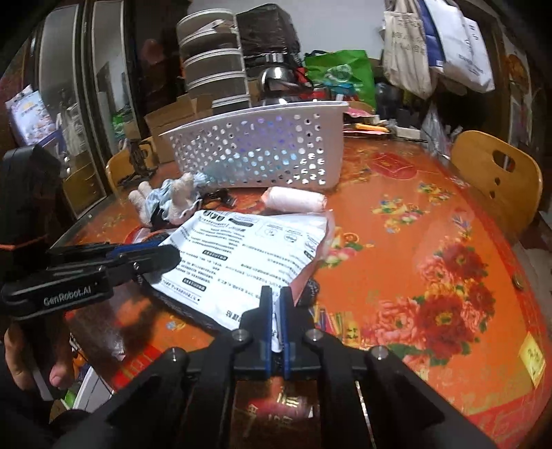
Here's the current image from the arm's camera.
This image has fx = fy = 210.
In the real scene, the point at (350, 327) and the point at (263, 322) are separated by 8 cm, point to point.
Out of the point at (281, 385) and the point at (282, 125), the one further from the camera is the point at (282, 125).
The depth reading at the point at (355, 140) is 53 cm.
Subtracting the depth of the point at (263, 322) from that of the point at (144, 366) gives 3 cm.
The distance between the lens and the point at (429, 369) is 9 cm.
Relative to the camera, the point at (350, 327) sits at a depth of 13 cm.
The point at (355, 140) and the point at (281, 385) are 61 cm apart.
